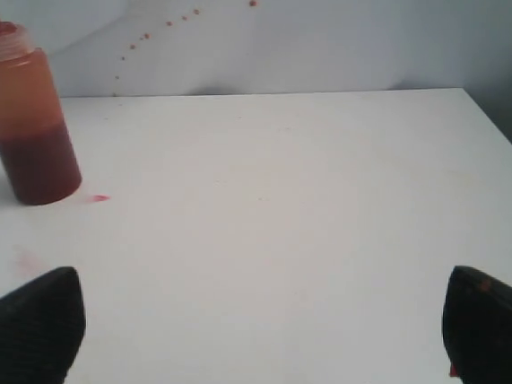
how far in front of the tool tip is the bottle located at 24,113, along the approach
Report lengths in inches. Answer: 12.7 inches.
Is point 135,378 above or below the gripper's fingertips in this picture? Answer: Below.
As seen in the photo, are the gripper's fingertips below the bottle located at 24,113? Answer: Yes.
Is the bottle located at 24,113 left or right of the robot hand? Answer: Left.
